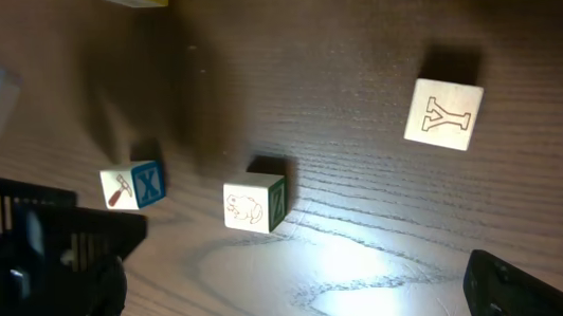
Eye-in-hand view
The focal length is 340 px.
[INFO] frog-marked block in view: yes
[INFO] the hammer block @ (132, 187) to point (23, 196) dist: 2.4in
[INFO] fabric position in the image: fabric not found
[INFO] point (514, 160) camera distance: 7.0in
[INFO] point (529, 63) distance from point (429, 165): 2.8in
